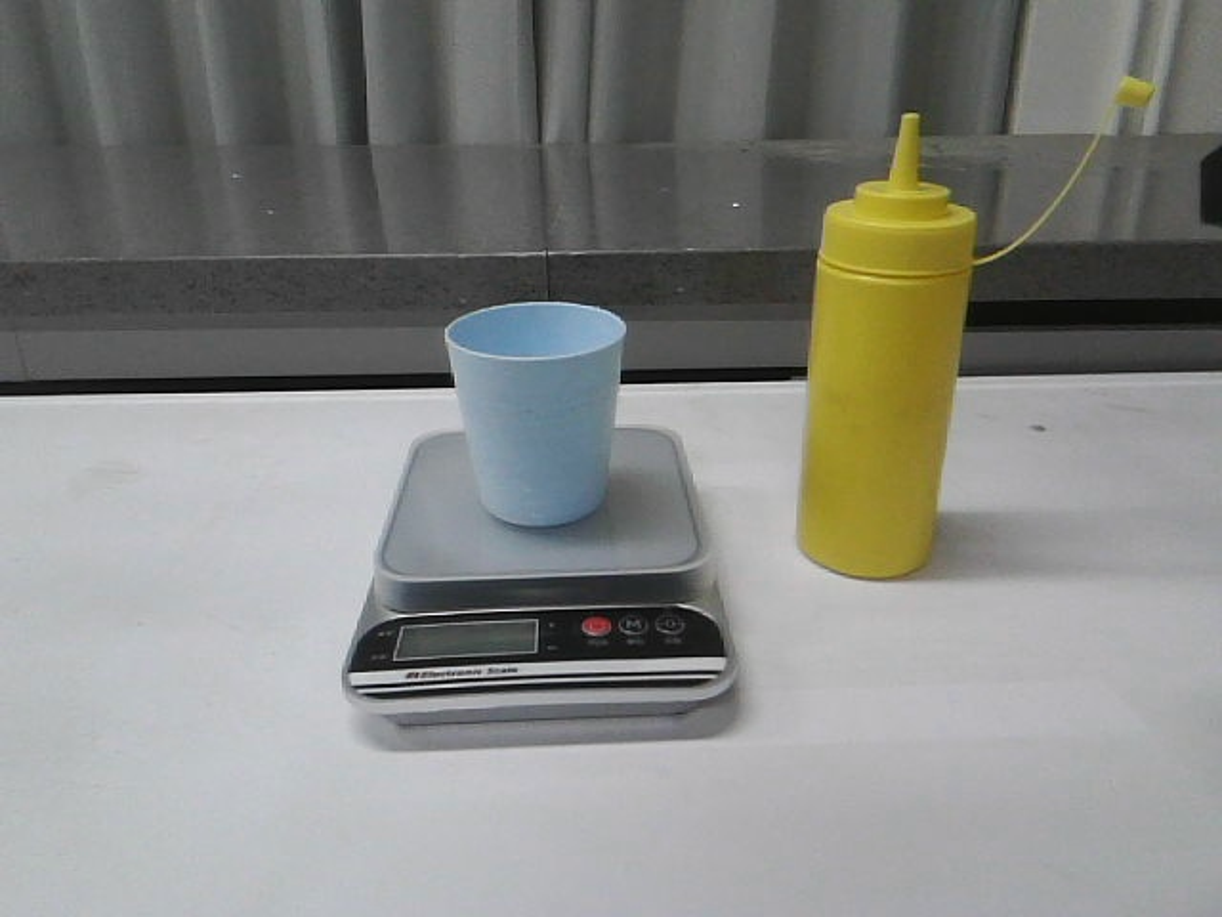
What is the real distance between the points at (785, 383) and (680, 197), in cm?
70.4
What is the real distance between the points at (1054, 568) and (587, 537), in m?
0.220
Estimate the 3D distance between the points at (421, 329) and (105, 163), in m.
0.895
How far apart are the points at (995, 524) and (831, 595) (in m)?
0.119
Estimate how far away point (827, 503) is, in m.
0.429
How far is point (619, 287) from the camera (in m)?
0.637
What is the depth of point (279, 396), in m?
0.650
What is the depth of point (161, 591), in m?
0.435
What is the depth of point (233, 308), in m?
0.639
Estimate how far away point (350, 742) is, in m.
0.343
